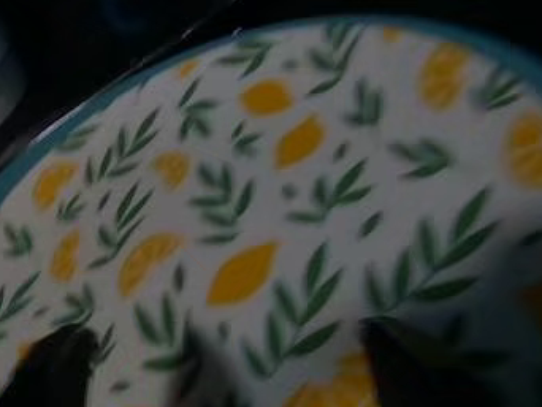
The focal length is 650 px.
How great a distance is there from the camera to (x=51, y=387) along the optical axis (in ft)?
0.275

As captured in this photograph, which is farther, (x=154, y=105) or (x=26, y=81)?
(x=26, y=81)

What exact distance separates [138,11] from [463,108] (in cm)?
22.8

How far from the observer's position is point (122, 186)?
0.177 m

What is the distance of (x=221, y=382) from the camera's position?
0.147 m

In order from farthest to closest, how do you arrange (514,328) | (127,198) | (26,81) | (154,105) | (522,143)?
(26,81) → (154,105) → (127,198) → (522,143) → (514,328)

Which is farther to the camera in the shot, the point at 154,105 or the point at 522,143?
the point at 154,105

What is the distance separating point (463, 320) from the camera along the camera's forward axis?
0.117m

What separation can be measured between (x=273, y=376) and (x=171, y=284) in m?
0.050

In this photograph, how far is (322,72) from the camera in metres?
0.200

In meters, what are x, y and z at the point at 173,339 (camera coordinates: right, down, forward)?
(-0.025, 0.035, 0.164)

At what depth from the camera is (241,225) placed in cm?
14.9

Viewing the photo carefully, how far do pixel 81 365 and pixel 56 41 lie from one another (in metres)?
0.297

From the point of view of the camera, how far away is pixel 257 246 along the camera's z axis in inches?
6.78

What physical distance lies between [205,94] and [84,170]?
0.052 metres

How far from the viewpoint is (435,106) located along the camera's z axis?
0.152 meters

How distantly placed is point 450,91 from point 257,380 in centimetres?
7.9

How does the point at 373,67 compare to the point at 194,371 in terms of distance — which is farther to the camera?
the point at 373,67

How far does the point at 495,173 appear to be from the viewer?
13.5 centimetres

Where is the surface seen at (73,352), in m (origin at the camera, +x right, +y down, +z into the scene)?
(-0.029, 0.022, 0.093)

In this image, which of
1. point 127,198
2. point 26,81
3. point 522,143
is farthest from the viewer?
point 26,81

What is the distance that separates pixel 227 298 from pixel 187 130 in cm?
7.0

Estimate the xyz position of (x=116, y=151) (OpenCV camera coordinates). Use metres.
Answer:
(-0.045, -0.015, 0.186)
